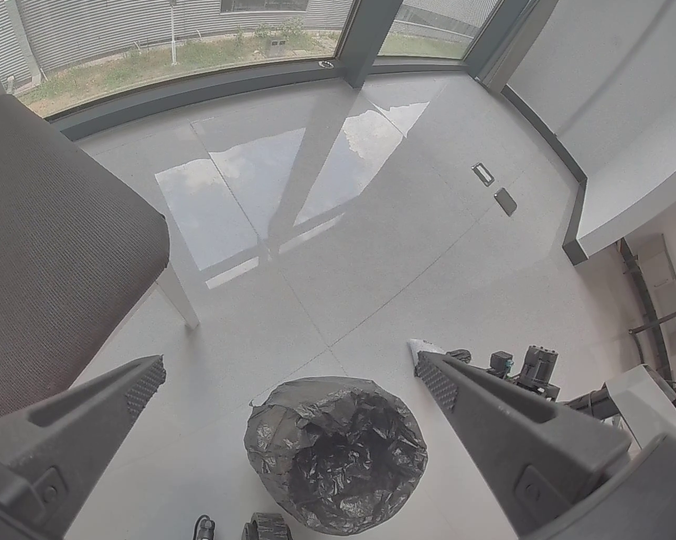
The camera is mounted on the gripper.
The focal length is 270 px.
Looking at this photo, what's the depth of pixel column 394, row 114?
Answer: 1118 millimetres
Looking at this photo, what's the depth of pixel column 235, row 39?
Answer: 675 millimetres
Looking at this photo, what's the depth of pixel column 327, row 349?
Answer: 651 millimetres
Looking at this photo, what's the depth of pixel column 187, row 365?
Answer: 513 millimetres
Looking at this photo, what's the depth of pixel column 409, row 138?
Answer: 1087 millimetres
Looking at this photo, what's the depth of pixel column 196, row 310?
Answer: 555 millimetres
Depth estimate for pixel column 366, row 122, please.
Answer: 1016 millimetres
How far is it from pixel column 409, row 138 over to pixel column 394, row 114?
Answer: 146 millimetres
